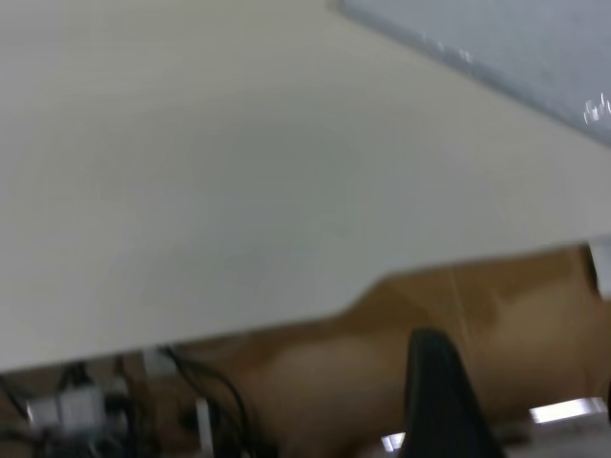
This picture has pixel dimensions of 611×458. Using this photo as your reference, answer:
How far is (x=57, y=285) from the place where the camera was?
0.434 metres

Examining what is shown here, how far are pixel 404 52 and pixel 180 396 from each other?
2.838ft

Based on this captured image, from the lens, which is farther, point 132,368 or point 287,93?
point 132,368

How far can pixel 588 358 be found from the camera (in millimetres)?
1231

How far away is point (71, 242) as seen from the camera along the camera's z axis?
441 millimetres

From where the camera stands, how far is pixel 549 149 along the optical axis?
0.487 m

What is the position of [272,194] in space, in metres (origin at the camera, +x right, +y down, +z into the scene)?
(-0.031, -0.033, 0.461)

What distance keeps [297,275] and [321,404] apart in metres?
0.775

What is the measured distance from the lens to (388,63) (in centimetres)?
49.0

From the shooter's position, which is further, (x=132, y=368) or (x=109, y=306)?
(x=132, y=368)

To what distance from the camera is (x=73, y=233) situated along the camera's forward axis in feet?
1.451

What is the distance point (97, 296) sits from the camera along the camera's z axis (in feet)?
1.427

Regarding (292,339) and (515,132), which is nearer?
(515,132)

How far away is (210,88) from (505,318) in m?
0.959

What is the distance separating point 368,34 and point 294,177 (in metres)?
0.140

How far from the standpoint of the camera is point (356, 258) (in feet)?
1.496

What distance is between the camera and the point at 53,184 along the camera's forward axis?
1.471 feet

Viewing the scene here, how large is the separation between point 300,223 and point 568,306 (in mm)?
987

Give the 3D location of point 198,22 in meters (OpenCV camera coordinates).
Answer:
(-0.093, -0.175, 0.482)

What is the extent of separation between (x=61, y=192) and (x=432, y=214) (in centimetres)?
28.8

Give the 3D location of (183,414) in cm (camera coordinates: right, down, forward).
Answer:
(-24.7, 34.6, 113.7)
